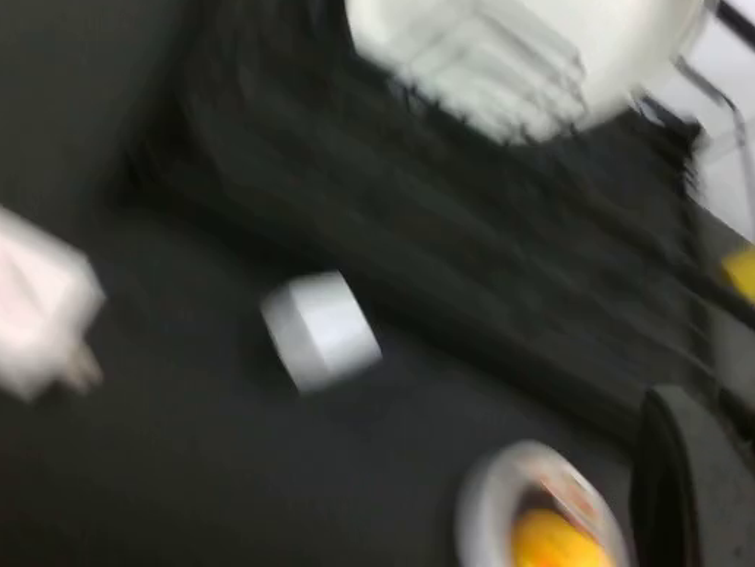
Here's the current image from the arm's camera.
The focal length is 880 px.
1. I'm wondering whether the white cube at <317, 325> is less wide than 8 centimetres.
Yes
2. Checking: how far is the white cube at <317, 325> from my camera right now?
Approximately 16.7 inches.
